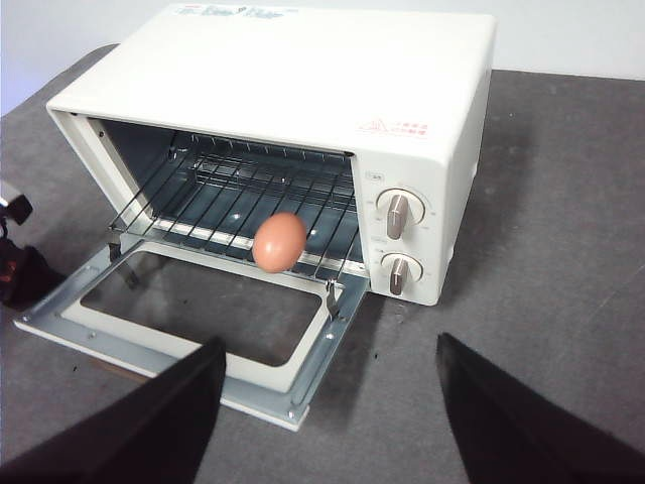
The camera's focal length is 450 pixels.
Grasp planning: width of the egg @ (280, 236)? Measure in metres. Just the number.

0.043

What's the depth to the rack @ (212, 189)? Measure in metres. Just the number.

0.586

